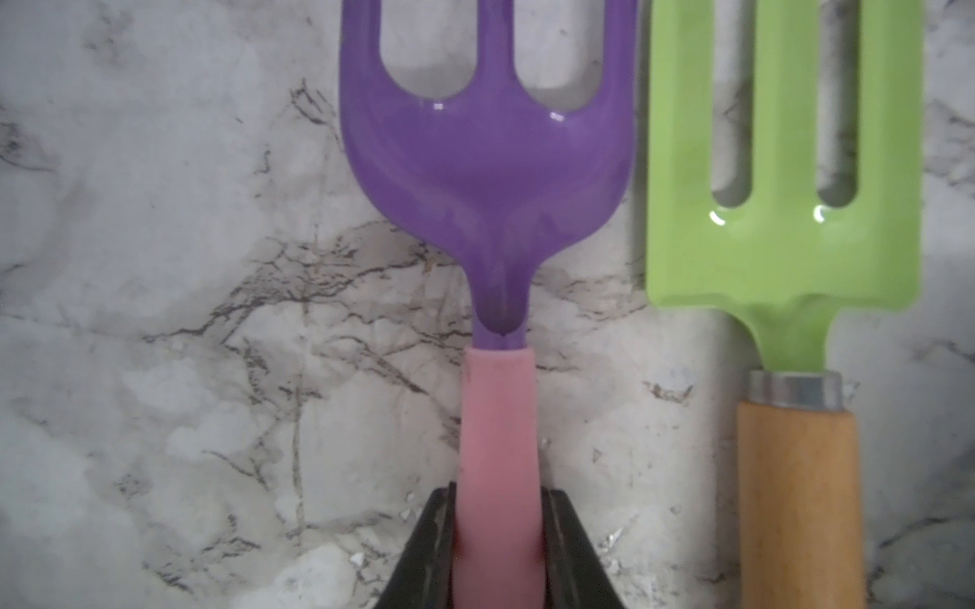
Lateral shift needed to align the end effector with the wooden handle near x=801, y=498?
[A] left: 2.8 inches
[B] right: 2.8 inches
B
